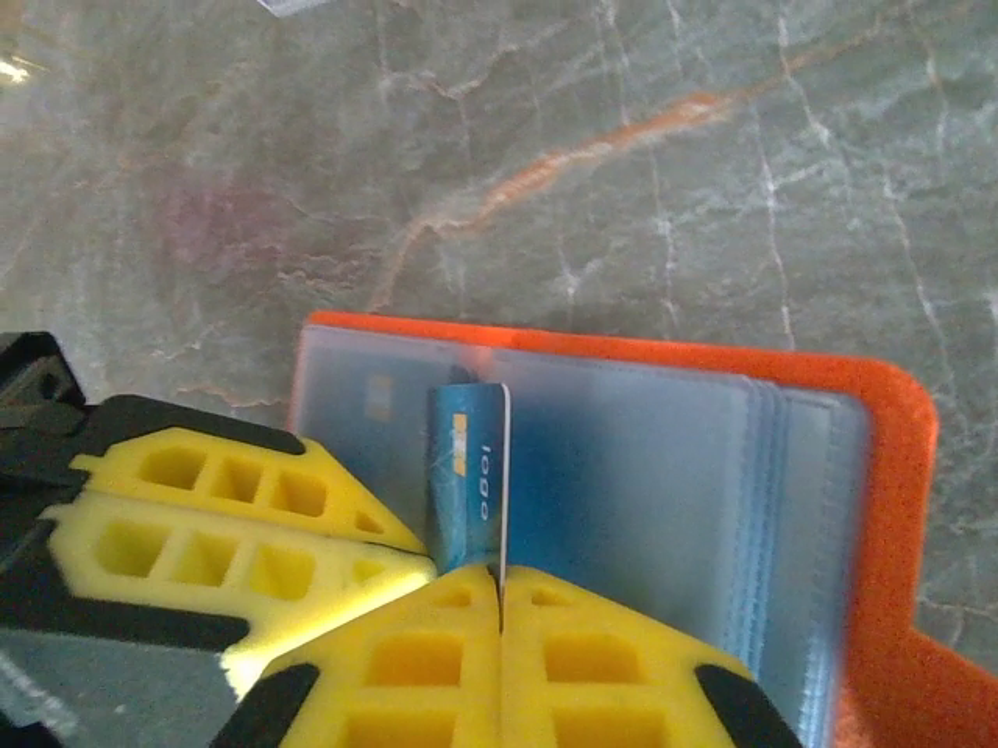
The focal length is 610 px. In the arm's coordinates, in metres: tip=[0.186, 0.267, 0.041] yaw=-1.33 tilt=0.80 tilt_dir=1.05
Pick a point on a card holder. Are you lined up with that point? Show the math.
Card holder: at (891, 451)
Where the gripper would land, going straight down: (572, 571)
Error right in the image ~ 0.049 m
Error up in the image ~ 0.022 m
Image right, in the arm's axes = (cos(yaw), sin(yaw)) = (cos(-1.33), sin(-1.33)) = (0.238, -0.971)
Image up, in the arm's axes = (-sin(yaw), cos(yaw)) = (0.971, 0.238)
Move = error right * image right + error up * image up = 0.049 * (0.238, -0.971) + 0.022 * (0.971, 0.238) = (0.033, -0.042) m
Goal = tip + move = (0.186, 0.267) + (0.033, -0.042) = (0.219, 0.225) m
Distance to move = sqrt(0.033**2 + (-0.042)**2) = 0.053 m
Lined up (within 0.02 m)? 0.053 >= 0.02, so no
